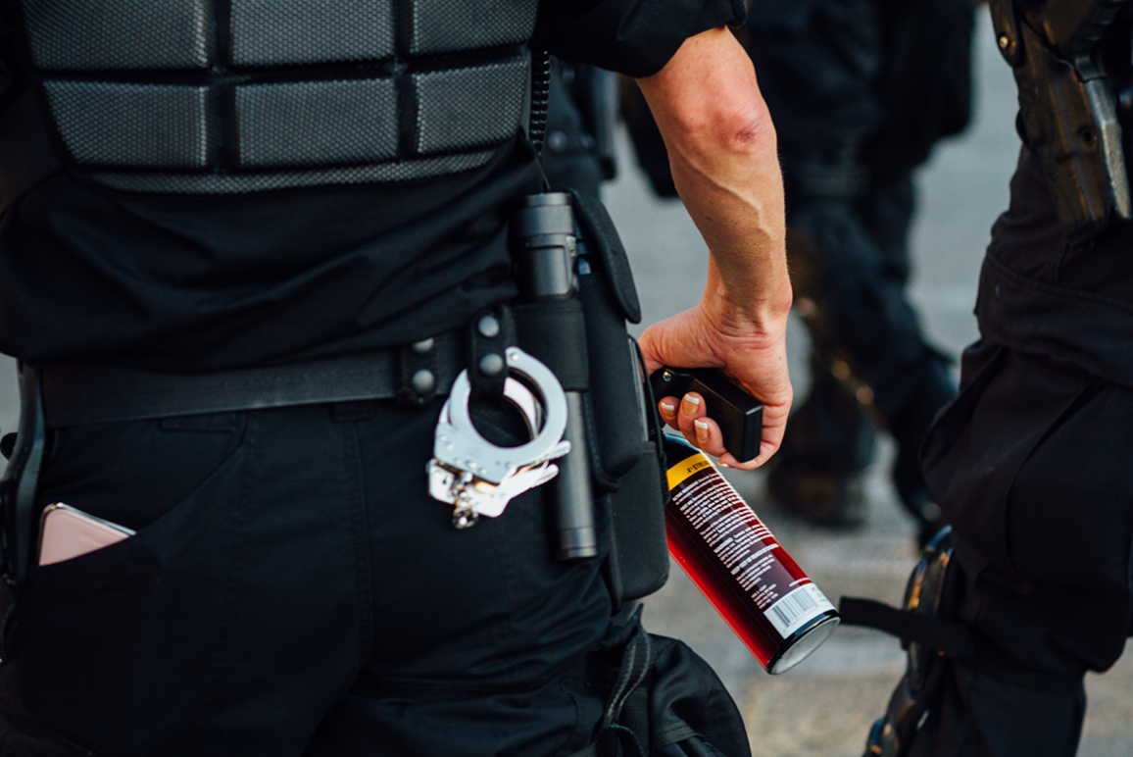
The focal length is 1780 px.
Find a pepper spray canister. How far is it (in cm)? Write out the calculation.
Pixel: (742, 563)
Opposite edges: (665, 436), (806, 656)
Span in the image = √((806 - 665)² + (656 - 436)²) = 261 px
Real span ≈ 19.6 cm
Depth = focal length · real span / span in the image = 1780 · 19.6 / 261 = 133.7 cm
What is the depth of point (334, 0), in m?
1.084
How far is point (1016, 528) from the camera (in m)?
1.530
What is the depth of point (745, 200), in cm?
123.4
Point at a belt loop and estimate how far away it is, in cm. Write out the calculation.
Pixel: (489, 351)
Opposite edges: (483, 398), (496, 307)
Span in the image = √((496 - 483)² + (398 - 307)²) = 92 px
Real span ≈ 5.9 cm
Depth = focal length · real span / span in the image = 1780 · 5.9 / 92 = 114.2 cm
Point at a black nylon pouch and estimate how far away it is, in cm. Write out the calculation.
Pixel: (619, 410)
Opposite edges: (589, 199), (644, 594)
Span in the image = √((644 - 589)² + (594 - 199)²) = 399 px
Real span ≈ 27.3 cm
Depth = focal length · real span / span in the image = 1780 · 27.3 / 399 = 121.8 cm
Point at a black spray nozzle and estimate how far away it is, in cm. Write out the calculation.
Pixel: (718, 405)
Opposite edges: (664, 368), (760, 436)
Span in the image = √((760 - 664)² + (436 - 368)²) = 118 px
Real span ≈ 9.0 cm
Depth = focal length · real span / span in the image = 1780 · 9.0 / 118 = 135.8 cm
